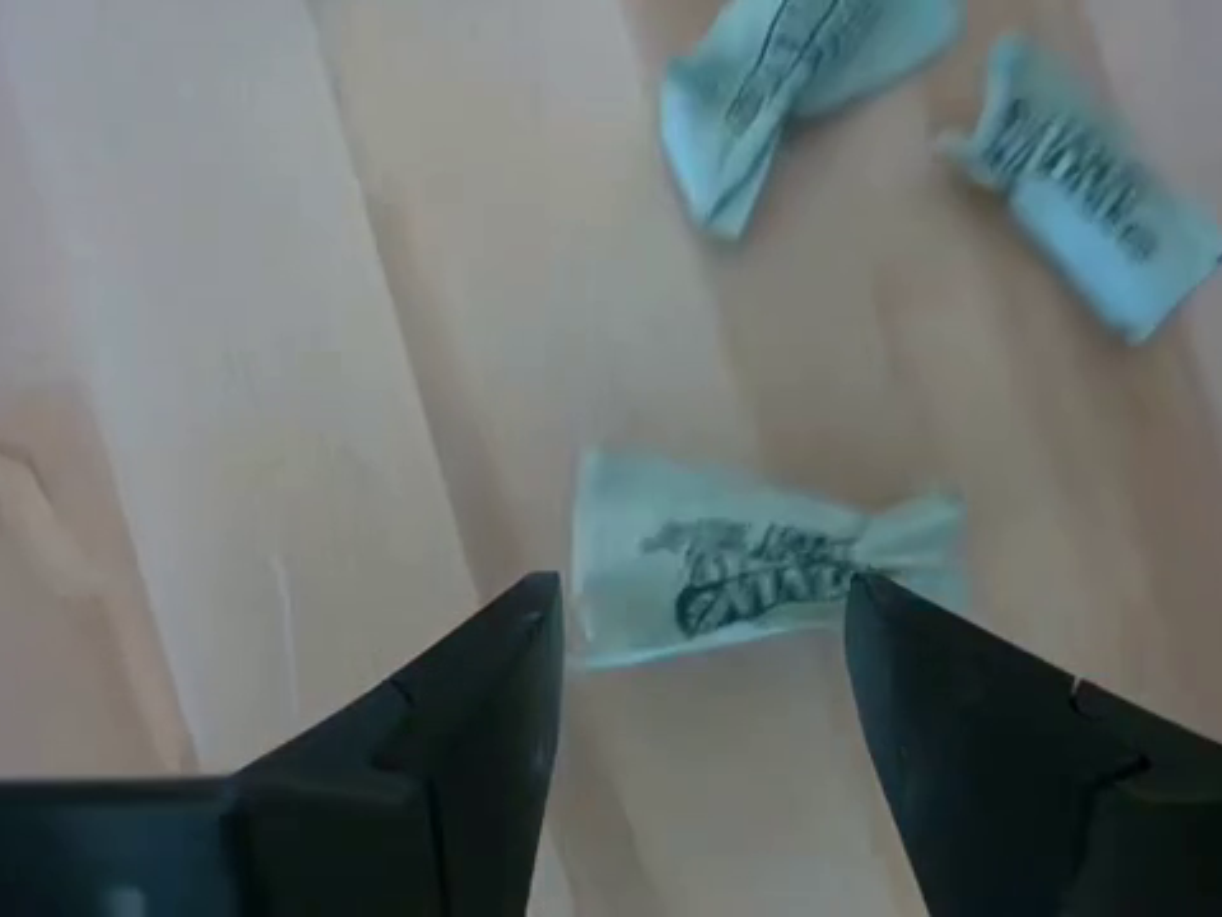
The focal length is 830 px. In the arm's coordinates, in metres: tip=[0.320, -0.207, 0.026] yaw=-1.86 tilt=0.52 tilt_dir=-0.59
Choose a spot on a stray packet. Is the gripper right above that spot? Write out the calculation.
Stray packet: at (719, 559)
Going straight down, the gripper lands at: (701, 610)
Error right in the image ≈ 0.002 m
Error up in the image ≈ 0.007 m
Image right, in the arm's axes = (cos(yaw), sin(yaw)) = (cos(-1.86), sin(-1.86)) = (-0.285, -0.958)
Image up, in the arm's axes = (-sin(yaw), cos(yaw)) = (0.958, -0.285)
Move = error right × image right + error up × image up = 0.002 × (-0.285, -0.958) + 0.007 × (0.958, -0.285) = (0.006, -0.004) m
Target = tip + move = (0.320, -0.207) + (0.006, -0.004) = (0.326, -0.211) m
Length of the move = √(0.006² + (-0.004)²) = 0.007 m
Lined up (within 0.02 m)? 0.007 < 0.02, so yes
